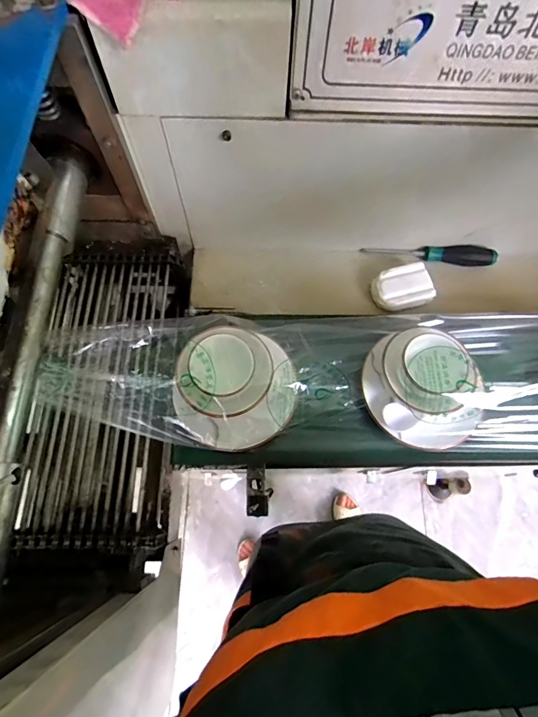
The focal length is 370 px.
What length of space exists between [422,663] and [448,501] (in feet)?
4.07

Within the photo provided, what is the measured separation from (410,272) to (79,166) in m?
0.47

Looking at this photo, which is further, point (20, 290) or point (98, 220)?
point (98, 220)

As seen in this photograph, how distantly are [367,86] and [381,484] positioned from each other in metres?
1.17

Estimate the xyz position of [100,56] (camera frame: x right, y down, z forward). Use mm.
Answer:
(-155, -278, 344)

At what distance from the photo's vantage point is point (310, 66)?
36.5cm

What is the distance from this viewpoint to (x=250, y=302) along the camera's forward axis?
57.7 centimetres

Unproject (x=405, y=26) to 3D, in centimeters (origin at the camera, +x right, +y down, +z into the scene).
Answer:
(12.3, -29.9, 33.6)

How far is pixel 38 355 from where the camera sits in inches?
14.38

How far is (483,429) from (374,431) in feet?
0.45

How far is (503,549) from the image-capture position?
3.917 feet

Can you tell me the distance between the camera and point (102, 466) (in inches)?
18.03

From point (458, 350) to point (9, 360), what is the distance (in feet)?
1.51

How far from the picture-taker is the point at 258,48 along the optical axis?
33.7cm

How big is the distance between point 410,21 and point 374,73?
46mm

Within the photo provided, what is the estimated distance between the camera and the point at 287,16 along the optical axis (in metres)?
0.32

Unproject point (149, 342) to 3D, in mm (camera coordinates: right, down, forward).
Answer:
(-160, -21, 500)

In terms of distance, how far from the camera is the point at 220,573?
1.18 metres

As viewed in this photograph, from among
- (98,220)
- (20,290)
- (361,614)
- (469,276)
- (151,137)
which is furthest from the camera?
(469,276)

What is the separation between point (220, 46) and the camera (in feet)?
1.09

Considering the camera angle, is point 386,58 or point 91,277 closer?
point 386,58

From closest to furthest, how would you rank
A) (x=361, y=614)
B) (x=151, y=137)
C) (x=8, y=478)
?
(x=361, y=614), (x=8, y=478), (x=151, y=137)

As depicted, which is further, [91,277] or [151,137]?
[91,277]
